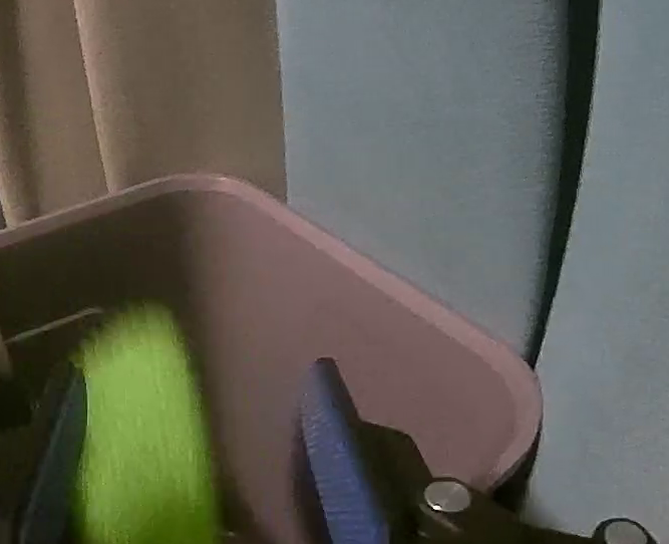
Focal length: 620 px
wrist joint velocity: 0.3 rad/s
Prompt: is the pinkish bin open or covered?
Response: The bin is open at the top.

Prompt: Find the depth of the lilac plastic bin at (x=395, y=298).
Response: 0.261 m

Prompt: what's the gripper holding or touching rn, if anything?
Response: a blurry lime-green object

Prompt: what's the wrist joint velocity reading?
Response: The wrist joint velocity reads 0.3 rad/s.

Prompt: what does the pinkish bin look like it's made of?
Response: plastic, by the look of it

Prompt: From this vantage point, how far off is point (x=255, y=432)?
Response: 0.394 m

